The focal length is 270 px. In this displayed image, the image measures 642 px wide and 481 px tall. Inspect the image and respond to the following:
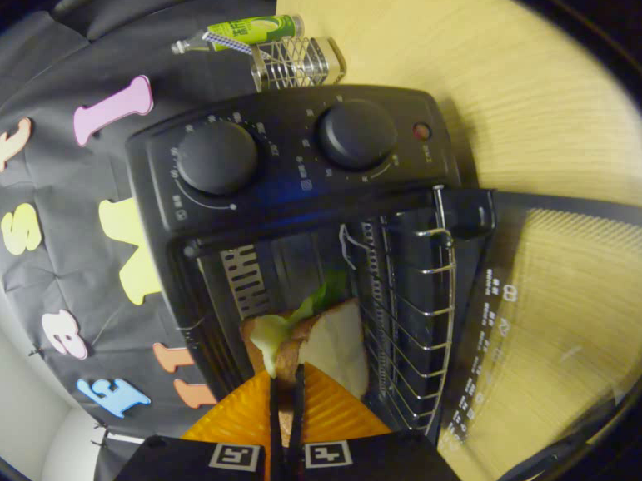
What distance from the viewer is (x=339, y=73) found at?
0.254m

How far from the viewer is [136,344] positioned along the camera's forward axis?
56.3cm

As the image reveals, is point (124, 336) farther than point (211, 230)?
Yes

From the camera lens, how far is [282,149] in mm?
111

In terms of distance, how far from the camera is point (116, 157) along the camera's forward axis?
20.07 inches

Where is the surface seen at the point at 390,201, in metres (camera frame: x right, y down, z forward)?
(0.035, -0.022, 0.130)

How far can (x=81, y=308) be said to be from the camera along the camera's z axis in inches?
20.69

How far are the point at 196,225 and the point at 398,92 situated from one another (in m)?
0.131

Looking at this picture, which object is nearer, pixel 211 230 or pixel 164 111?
pixel 211 230

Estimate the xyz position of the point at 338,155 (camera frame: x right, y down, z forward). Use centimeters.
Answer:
(0.8, -4.3, 11.1)

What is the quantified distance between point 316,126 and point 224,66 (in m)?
0.673

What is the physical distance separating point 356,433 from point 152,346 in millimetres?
732

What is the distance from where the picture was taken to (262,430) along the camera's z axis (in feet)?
0.233

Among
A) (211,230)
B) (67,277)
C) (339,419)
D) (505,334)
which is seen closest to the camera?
(339,419)

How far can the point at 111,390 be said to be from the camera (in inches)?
21.27

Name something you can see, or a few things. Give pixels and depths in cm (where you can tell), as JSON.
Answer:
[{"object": "wire rack", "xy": [410, 323]}, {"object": "black toaster oven", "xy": [295, 189], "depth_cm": 11.5}, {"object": "small red indicator light", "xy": [421, 131], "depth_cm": 12.7}, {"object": "green-labelled bottle", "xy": [241, 33]}, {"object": "wooden tabletop", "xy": [544, 106]}, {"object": "small wire basket", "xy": [299, 63]}]

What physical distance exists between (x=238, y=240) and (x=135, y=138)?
0.256 feet

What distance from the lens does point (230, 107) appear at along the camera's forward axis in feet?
0.333
